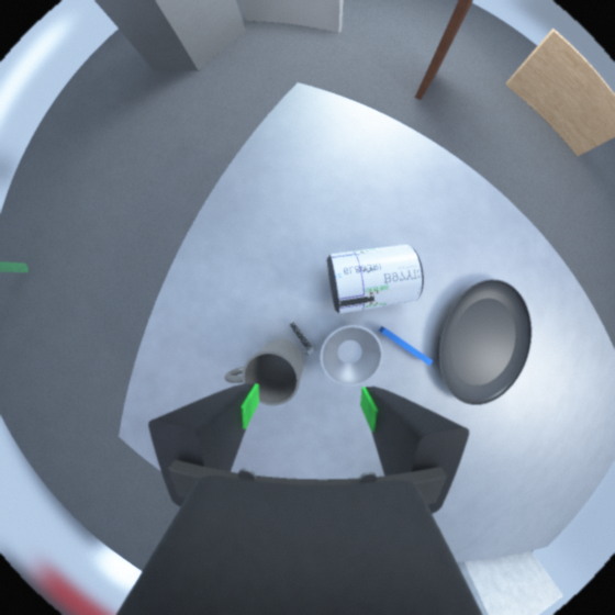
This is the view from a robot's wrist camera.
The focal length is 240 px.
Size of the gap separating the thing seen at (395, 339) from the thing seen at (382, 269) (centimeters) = 3.2
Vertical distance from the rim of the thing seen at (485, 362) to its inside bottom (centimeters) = 1.8
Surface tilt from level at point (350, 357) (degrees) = 2
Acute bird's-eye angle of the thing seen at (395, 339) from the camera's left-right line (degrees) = 33
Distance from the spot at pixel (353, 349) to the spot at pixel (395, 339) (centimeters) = 6.2
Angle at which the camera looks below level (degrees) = 86
